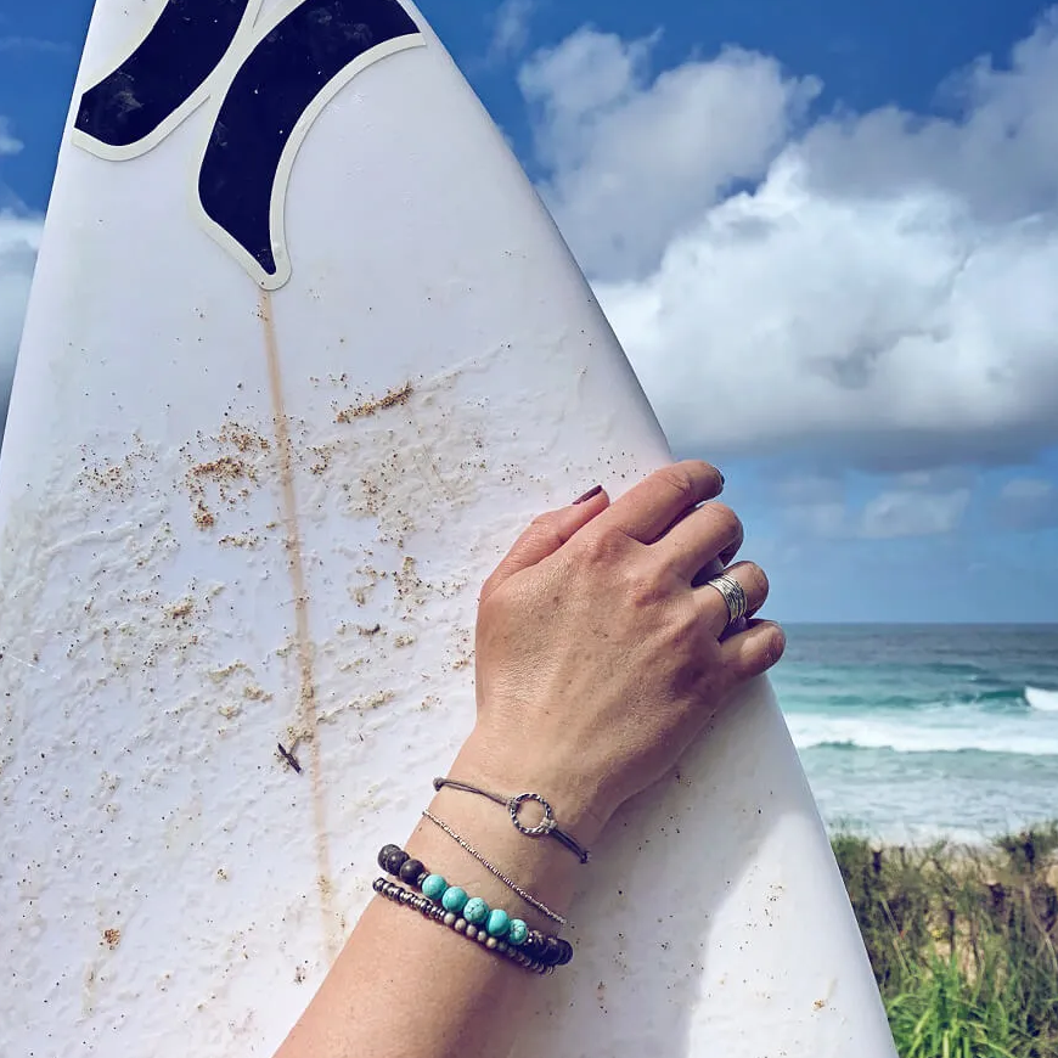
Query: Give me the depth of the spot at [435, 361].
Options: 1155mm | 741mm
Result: 741mm
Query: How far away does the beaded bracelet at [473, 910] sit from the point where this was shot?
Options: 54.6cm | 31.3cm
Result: 54.6cm
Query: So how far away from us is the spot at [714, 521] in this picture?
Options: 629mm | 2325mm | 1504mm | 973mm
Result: 629mm
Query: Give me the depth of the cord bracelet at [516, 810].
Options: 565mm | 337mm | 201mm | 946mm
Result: 565mm
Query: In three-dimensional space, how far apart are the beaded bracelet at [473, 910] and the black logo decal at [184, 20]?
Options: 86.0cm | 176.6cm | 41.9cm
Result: 41.9cm
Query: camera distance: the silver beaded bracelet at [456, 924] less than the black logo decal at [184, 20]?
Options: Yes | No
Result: Yes
